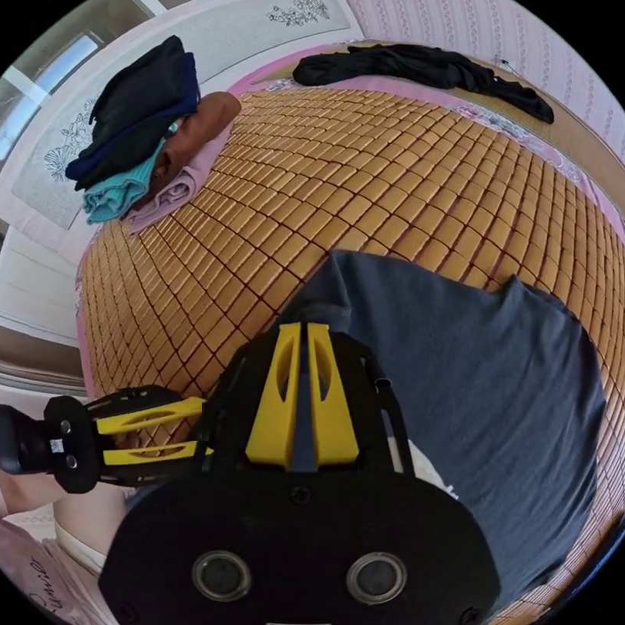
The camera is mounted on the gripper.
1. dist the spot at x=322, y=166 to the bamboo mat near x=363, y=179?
67 mm
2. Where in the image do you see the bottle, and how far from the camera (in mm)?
bottle not visible
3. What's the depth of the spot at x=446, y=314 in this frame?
167 mm
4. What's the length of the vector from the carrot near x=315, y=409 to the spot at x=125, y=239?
no carrot in view
